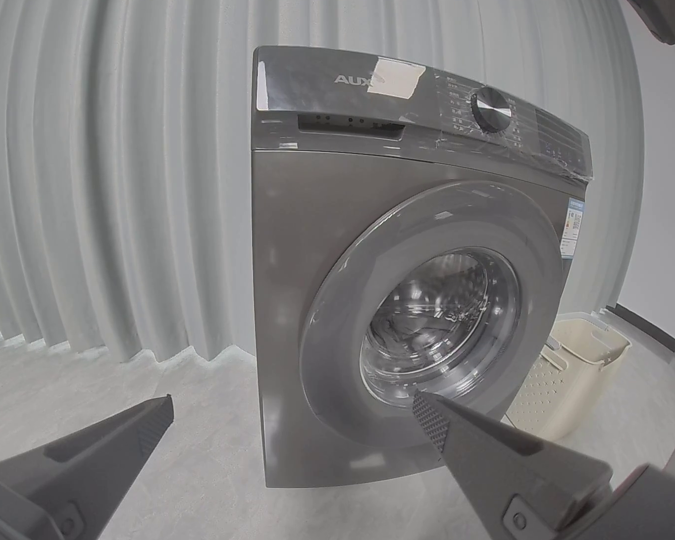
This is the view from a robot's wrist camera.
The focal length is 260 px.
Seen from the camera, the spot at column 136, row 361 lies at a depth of 796 mm.
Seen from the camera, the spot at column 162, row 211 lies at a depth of 713 mm.
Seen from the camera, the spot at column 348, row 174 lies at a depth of 280 mm.
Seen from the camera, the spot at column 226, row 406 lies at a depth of 711 mm.
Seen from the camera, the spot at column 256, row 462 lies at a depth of 555 mm.
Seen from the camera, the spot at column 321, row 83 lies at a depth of 234 mm.
